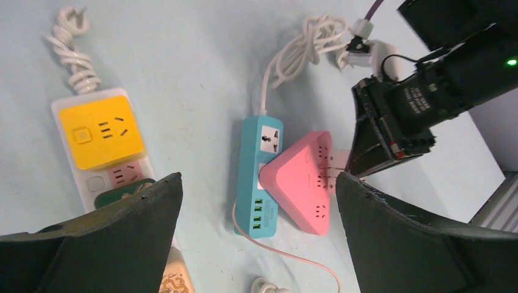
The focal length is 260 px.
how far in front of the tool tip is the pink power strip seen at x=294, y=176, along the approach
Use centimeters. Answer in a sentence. For the fingertips to be even with the pink power strip seen at x=294, y=176, the arm must advance 10.5 centimeters.
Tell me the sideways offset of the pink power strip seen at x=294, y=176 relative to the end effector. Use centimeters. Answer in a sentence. Measured sideways from the fingers, the position of the pink power strip seen at x=294, y=176 is 4.4 centimeters to the right.
